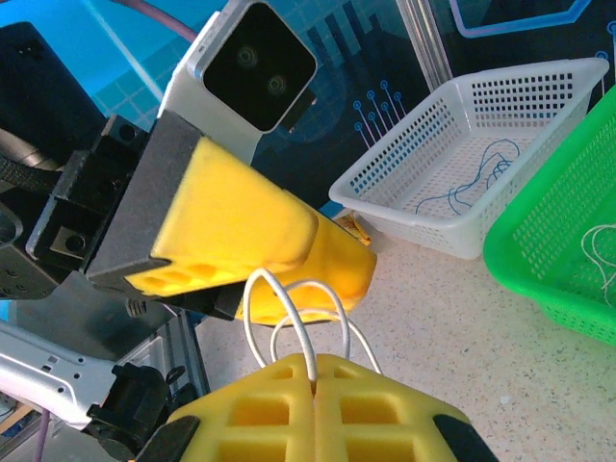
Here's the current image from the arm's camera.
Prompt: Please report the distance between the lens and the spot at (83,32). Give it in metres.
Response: Somewhere near 0.558 m.

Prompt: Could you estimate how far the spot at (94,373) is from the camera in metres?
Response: It's about 0.412 m away.

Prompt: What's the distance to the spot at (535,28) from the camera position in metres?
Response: It's roughly 0.583 m from the lens.

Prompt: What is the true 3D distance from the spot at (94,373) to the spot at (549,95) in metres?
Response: Close to 0.716 m.

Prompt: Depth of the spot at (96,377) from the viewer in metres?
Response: Maybe 0.411 m.

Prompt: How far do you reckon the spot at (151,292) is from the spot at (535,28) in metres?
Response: Looks like 0.704 m.

